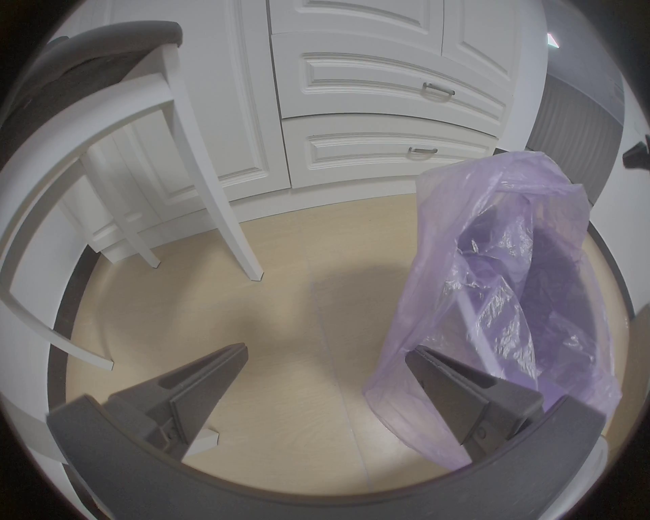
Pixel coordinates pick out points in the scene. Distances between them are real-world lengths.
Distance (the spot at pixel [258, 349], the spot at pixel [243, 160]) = 41.3 centimeters
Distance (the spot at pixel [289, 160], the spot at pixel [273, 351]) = 42.2 centimeters
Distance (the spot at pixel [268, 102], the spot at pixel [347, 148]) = 21.7 centimeters
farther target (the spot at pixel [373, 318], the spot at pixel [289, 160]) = the spot at pixel [289, 160]
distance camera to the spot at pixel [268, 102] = 27.5 centimeters
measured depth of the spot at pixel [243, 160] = 35.9 centimeters
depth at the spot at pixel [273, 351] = 28.7 centimeters
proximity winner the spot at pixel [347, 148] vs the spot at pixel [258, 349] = the spot at pixel [258, 349]
